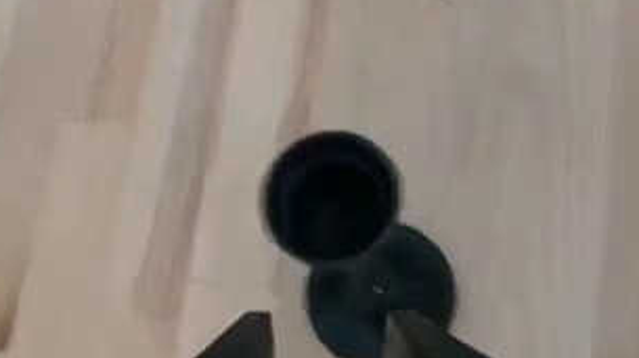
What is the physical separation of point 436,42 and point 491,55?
0.088 ft

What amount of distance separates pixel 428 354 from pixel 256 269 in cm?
24.6

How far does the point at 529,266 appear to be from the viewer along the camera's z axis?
306mm

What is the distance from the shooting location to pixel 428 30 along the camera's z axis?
0.347m

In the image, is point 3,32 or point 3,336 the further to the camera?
point 3,32

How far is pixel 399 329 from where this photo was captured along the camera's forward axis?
0.330 feet

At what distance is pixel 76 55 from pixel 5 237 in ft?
0.366

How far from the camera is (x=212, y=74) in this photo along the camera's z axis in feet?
1.193

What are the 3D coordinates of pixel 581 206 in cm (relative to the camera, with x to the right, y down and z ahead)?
(11.5, 1.3, 31.0)

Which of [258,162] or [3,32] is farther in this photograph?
[3,32]

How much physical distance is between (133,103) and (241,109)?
63mm

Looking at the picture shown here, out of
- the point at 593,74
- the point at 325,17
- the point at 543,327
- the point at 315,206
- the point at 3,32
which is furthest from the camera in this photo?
the point at 3,32

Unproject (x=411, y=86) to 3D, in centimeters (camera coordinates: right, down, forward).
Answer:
(4.4, -4.5, 34.1)

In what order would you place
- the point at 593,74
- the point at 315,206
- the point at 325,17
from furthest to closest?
the point at 325,17 → the point at 593,74 → the point at 315,206

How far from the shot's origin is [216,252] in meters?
0.335

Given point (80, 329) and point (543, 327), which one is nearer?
point (543, 327)

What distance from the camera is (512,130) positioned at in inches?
12.81

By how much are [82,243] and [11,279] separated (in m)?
0.046

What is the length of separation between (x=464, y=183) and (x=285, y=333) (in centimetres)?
10.9

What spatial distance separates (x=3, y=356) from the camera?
34.0 cm

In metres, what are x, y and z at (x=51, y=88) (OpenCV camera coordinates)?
(-0.155, -0.052, 0.381)

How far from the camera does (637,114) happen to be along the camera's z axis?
317mm

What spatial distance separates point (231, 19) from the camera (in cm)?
37.1
